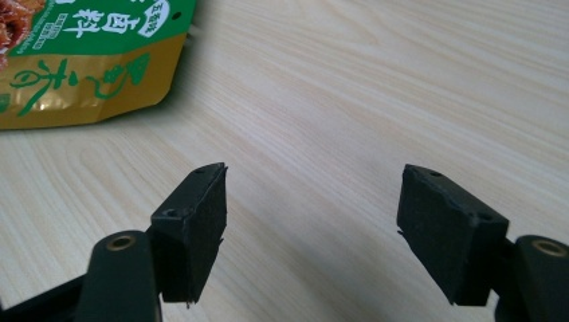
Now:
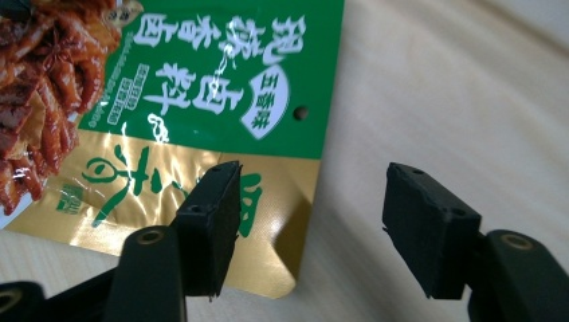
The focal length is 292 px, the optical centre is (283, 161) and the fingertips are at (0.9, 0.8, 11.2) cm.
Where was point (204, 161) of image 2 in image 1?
[111, 61]
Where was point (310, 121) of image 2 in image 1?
[182, 18]
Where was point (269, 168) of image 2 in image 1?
[155, 48]
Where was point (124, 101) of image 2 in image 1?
[47, 35]
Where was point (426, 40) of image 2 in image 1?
out of view
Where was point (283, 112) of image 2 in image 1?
[165, 19]
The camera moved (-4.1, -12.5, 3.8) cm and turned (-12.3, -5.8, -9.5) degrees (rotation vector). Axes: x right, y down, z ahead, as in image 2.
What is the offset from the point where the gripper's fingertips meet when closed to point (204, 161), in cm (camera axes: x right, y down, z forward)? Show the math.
Match in image 1: (111, 61)
Lens distortion: small
Corrected for the turn = (111, 61) rotated by (12.3, 5.8, 9.5) degrees = (157, -35)
Parallax in y = -35 - 161 = -196 px
Pixels from centre = -35 - 161 = -196 px
Depth = (focal length * move down - pixels from centre * move ahead) / parallax = (292 * (-12.5) - (-196) * 3.8) / (-196) = (-3650 - (-744.8)) / (-196) = -2905.2 / (-196) = 14.8 cm
Right of the camera = (x - centre x) * depth / focal length = (204 - 283) * 14.8 / 292 = -4.0 cm
Down from the camera = (y - centre y) * depth / focal length = (161 - 161) * 14.8 / 292 = 0.0 cm
Offset = (right, down, depth) - fingertips = (-4.0, 0.0, 14.8) - (0.9, 0.8, 11.2) = (-4.9, -0.8, 3.6) cm
Would the fingertips close on that exact spot? no
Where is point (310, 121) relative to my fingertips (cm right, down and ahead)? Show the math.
Match in image 1: (182, 18)
Lens distortion: small
Corrected for the turn = (182, 18) rotated by (12.3, 5.8, 9.5) degrees = (235, -80)
Parallax in y = -80 - 121 = -201 px
Pixels from centre = -80 - 161 = -241 px
Depth = (focal length * move down - pixels from centre * move ahead) / parallax = (292 * (-12.5) - (-241) * 3.8) / (-201) = (-3650 - (-915.8)) / (-201) = -2734.2 / (-201) = 13.6 cm
Right of the camera = (x - centre x) * depth / focal length = (310 - 283) * 13.6 / 292 = 1.3 cm
Down from the camera = (y - centre y) * depth / focal length = (121 - 161) * 13.6 / 292 = -1.9 cm
Offset = (right, down, depth) - fingertips = (1.3, -1.9, 13.6) - (0.9, 0.8, 11.2) = (0.4, -2.7, 2.4) cm
Would the fingertips close on that exact spot? no
